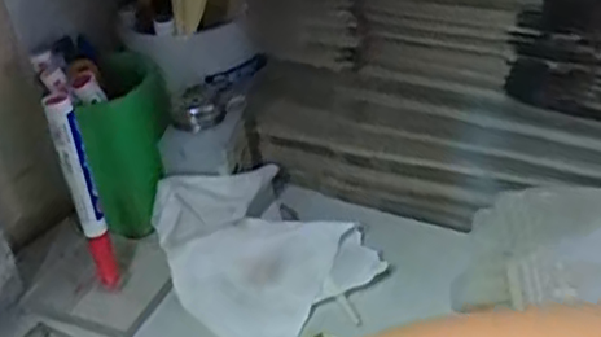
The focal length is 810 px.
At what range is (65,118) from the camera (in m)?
0.50

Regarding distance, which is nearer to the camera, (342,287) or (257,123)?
(342,287)

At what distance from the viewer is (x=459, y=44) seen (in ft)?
1.71

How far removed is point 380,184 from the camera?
607 millimetres

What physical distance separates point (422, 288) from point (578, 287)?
0.441ft

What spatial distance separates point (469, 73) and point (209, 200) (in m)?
0.20

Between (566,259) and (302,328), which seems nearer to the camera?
(566,259)

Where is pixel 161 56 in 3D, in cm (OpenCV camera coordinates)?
(-10.6, -8.5, 61.7)

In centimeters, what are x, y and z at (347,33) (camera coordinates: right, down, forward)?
(3.2, -9.1, 54.8)

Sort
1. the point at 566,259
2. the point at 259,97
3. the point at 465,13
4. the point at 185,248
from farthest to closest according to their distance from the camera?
the point at 259,97
the point at 185,248
the point at 465,13
the point at 566,259

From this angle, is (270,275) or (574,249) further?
(270,275)

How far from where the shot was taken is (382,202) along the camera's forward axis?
61.7 centimetres

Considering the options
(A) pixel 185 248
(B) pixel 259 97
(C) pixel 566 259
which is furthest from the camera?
(B) pixel 259 97

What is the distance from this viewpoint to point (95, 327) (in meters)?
0.55

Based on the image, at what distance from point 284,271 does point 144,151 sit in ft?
0.45

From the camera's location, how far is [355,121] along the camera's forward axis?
0.59 meters

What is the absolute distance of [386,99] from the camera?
576 mm

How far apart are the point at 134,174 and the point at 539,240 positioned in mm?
291

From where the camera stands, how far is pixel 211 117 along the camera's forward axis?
58.0cm

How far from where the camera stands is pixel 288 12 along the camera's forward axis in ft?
1.84

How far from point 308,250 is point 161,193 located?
0.11 m

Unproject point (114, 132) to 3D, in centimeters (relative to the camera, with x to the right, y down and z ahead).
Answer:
(-13.2, -2.5, 57.6)

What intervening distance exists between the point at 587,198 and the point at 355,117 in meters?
0.18
